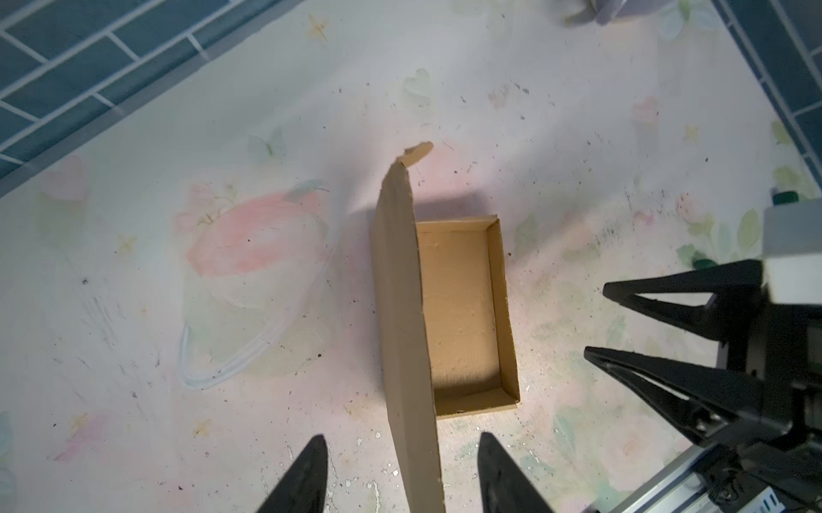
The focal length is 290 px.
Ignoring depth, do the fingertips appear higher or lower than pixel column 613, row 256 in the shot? lower
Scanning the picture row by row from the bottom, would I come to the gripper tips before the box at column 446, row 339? yes
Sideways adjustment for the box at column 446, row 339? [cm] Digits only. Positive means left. -6.1
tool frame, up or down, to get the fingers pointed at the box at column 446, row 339 down
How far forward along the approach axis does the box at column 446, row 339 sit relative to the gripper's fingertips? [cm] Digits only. 22.5
